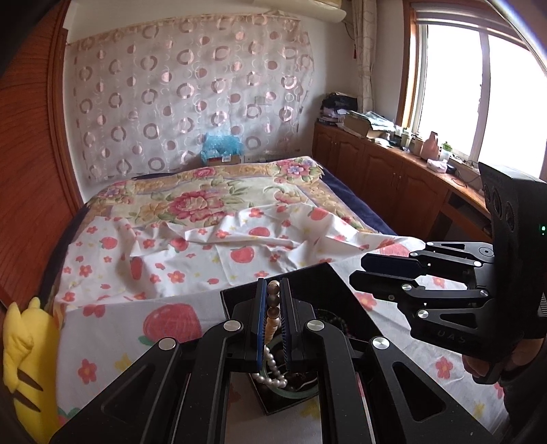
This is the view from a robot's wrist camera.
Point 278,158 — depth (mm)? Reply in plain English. The z-distance from the camera to point 278,158 is 2044 mm.
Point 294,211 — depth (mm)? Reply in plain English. The z-distance from the camera to point 294,211 is 846 mm.
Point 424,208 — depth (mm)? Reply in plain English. The z-distance from the camera to point 424,208 is 1095 mm.
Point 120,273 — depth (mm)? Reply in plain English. The z-distance from the camera to point 120,273 is 549 mm.
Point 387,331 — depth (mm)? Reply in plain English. The z-distance from the camera to point 387,331 is 222 mm.
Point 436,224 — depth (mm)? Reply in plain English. The z-distance from the camera to point 436,224 is 1056 mm.
